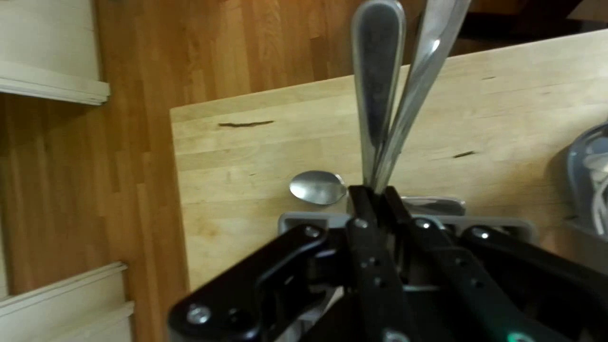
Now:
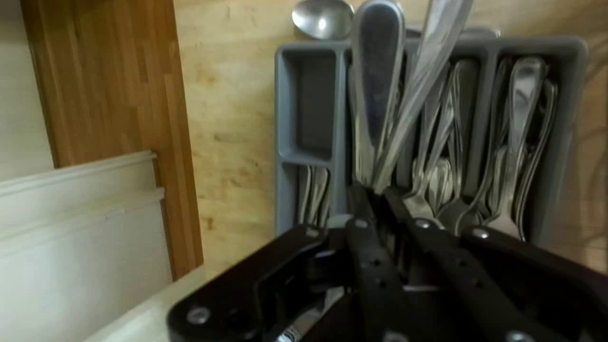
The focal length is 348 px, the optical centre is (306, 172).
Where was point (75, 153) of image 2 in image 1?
[33, 270]
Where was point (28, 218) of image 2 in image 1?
out of view
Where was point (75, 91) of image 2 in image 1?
[39, 204]
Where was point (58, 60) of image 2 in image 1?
[23, 174]
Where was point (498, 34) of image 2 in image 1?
[463, 204]
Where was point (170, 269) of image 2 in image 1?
out of view
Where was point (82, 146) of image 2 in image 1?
[41, 260]
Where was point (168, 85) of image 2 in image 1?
[141, 194]
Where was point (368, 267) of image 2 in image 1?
on the gripper
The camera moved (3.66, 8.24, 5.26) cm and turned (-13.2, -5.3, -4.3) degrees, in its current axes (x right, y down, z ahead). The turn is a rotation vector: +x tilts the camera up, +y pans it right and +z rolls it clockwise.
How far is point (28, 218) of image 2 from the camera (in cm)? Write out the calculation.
Match in image 1: out of view, so can't triangulate
Depth by eye ≈ 140.3 cm
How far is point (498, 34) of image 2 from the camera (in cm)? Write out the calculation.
Match in image 1: (463, 204)
Lens distortion: small
Without the rotation = (463, 204) rotated by (13.2, 5.3, 4.3) degrees = (504, 137)
Parallax in y = 137 - 34 = 103 px
Pixels from centre = 137 - 172 = -35 px
Depth = (focal length · move down - pixels from centre · move ahead) / parallax = (348 · 8.24 - (-35) · 5.26) / 103 = (2867.52 - (-184.1)) / 103 = 3051.62 / 103 = 29.6 cm
